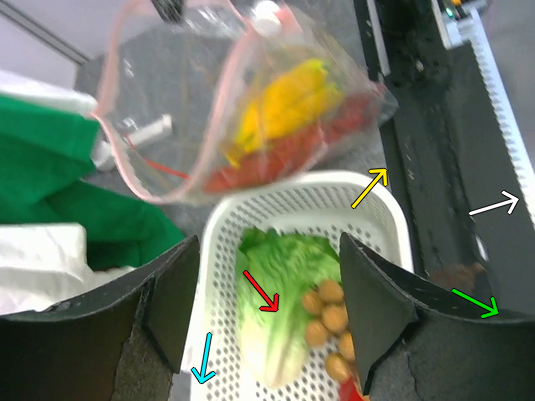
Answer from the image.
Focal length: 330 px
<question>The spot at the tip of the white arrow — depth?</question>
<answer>0.351 m</answer>
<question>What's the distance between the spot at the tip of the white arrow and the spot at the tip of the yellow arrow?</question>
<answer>0.145 m</answer>
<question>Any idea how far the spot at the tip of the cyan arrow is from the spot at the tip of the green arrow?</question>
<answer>0.376 m</answer>
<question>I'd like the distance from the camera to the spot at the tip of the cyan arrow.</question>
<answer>0.368 m</answer>
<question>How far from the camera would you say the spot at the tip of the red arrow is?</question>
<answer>0.344 m</answer>
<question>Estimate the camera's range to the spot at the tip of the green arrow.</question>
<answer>0.063 m</answer>
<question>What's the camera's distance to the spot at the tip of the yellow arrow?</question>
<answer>0.426 m</answer>
